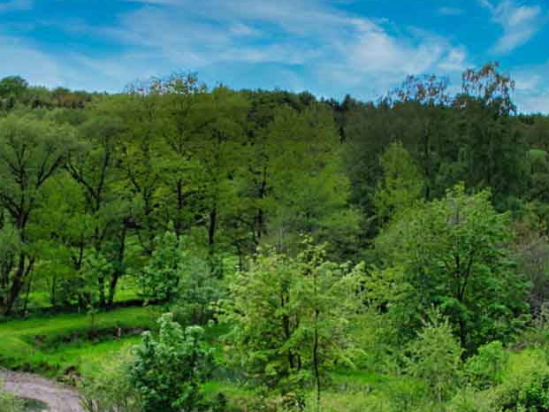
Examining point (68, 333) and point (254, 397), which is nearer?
point (254, 397)

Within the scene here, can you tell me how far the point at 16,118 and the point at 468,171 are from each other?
29.1 m

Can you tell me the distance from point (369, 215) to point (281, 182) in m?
9.56

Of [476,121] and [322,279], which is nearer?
[322,279]

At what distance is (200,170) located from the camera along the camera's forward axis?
126ft

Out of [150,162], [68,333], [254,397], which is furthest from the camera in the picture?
[150,162]

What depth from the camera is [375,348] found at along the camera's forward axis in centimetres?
2220

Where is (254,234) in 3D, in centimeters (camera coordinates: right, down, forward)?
(-146, 205, 4066)

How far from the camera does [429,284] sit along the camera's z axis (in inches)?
911

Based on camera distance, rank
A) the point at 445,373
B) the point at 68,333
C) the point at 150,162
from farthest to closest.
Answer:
1. the point at 150,162
2. the point at 68,333
3. the point at 445,373

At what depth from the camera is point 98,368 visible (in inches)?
749

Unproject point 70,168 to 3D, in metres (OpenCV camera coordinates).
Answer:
(-13.18, -2.38, 37.35)

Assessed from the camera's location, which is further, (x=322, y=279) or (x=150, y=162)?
(x=150, y=162)

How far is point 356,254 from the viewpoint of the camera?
3973 cm

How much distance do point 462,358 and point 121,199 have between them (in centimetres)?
2382

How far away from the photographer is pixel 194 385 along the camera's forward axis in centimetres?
1568

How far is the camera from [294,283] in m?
17.3

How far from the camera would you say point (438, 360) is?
15.4 meters

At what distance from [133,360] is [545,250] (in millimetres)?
25253

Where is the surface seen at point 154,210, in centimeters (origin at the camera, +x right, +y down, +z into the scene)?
(-801, 36, 3854)

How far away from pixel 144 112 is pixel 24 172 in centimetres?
847

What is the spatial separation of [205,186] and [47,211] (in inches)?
398

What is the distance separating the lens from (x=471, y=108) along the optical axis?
41.1m
